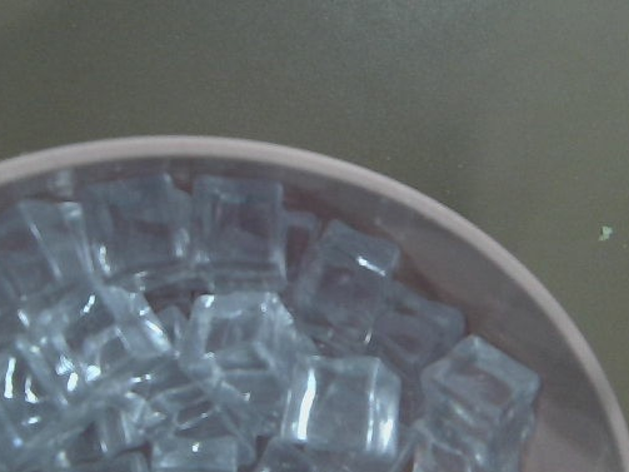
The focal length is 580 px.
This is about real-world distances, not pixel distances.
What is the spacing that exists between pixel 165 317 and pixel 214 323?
0.045 feet

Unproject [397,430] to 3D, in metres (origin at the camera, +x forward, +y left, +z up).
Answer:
(0.170, -0.024, -0.056)

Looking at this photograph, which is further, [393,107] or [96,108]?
[393,107]

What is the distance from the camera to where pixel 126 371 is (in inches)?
6.11

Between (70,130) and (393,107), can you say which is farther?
(393,107)

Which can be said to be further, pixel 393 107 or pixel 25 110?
pixel 393 107

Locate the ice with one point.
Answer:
[239,334]

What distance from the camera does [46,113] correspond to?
0.601ft

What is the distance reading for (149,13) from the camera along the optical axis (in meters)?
0.18

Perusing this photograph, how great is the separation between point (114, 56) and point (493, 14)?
0.439ft

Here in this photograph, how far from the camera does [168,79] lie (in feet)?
0.62

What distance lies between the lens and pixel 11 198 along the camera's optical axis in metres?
0.16

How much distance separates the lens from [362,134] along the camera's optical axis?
0.21 metres

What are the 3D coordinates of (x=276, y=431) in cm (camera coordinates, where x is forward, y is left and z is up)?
(16.2, 1.1, -5.4)

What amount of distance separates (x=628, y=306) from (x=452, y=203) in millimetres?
88

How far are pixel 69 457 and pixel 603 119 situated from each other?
0.707 ft

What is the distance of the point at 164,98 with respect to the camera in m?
0.19

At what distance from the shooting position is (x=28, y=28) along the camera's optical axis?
7.02 inches
